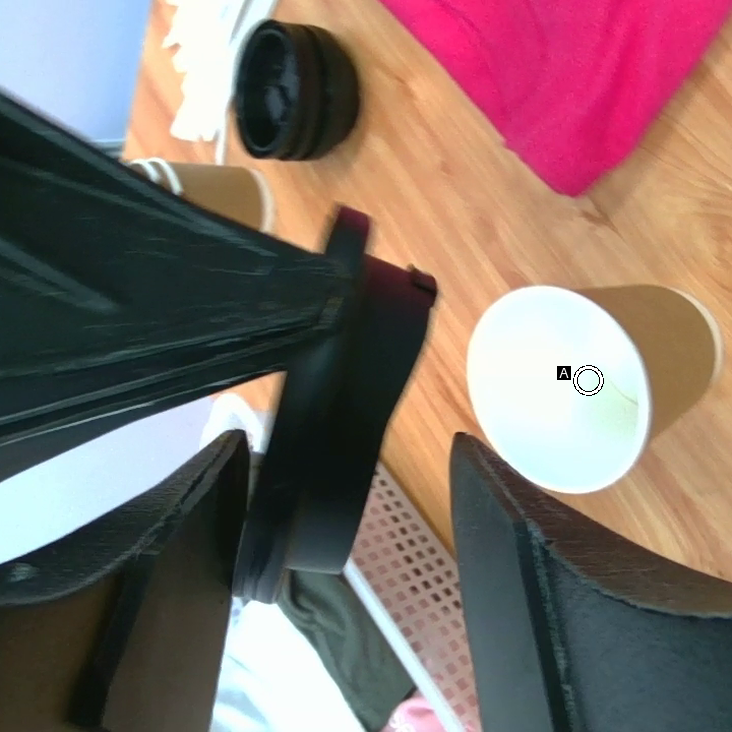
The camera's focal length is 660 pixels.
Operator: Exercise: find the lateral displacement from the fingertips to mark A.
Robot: right by 113 mm
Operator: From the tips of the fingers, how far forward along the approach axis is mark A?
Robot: 123 mm
